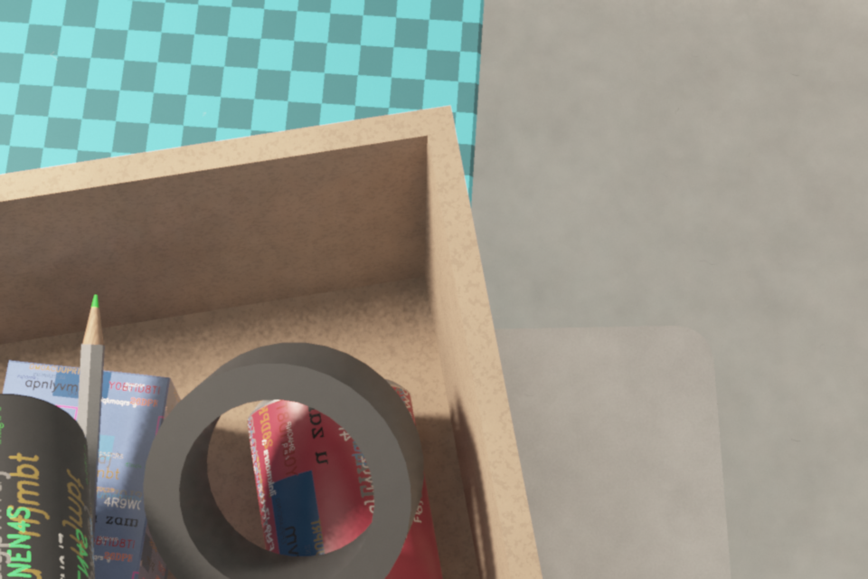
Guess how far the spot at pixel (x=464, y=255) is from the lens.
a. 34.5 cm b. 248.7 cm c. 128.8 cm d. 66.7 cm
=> d
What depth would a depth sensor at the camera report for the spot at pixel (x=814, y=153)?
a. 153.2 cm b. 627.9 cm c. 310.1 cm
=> a
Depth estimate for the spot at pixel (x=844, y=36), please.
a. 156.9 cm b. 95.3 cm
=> a
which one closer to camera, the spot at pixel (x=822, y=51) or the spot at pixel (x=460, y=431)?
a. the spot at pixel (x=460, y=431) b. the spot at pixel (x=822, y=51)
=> a
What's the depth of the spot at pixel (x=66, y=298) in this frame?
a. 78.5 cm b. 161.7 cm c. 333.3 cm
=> a
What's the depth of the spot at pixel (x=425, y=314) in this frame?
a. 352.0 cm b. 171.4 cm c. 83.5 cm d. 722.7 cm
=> c
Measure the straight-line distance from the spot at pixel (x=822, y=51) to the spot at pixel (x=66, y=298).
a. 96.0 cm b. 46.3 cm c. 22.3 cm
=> a
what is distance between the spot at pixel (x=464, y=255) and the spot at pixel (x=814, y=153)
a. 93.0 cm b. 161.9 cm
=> a
